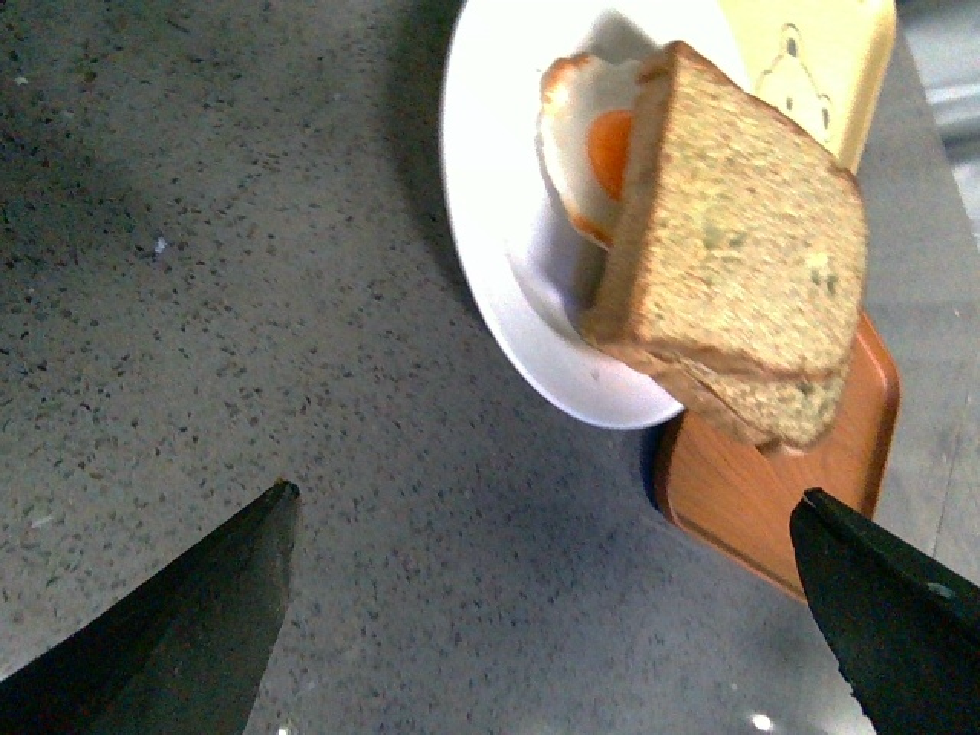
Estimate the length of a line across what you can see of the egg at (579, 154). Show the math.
Real size ≈ 7.1 cm
Opposite edges: (570, 220), (594, 55)
Size in the image = √((594 − 570)² + (220 − 55)²) = 167 px
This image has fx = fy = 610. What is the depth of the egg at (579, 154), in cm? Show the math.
Distance = focal length × real size ÷ size in the image = 610 × 7.1 ÷ 167 = 25.9 cm
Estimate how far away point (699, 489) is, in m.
0.337
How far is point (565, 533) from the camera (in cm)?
27.2
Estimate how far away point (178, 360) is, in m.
0.166
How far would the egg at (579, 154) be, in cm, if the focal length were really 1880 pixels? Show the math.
Distance = focal length × real size ÷ size in the image = 1880 × 7.1 ÷ 167 = 79.9 cm
